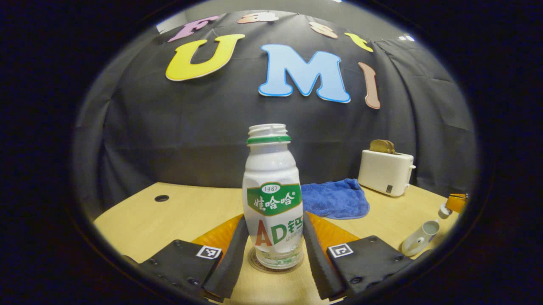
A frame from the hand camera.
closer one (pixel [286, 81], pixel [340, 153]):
Pixel [286, 81]
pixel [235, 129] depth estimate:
15.7 in
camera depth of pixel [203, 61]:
12.7 in
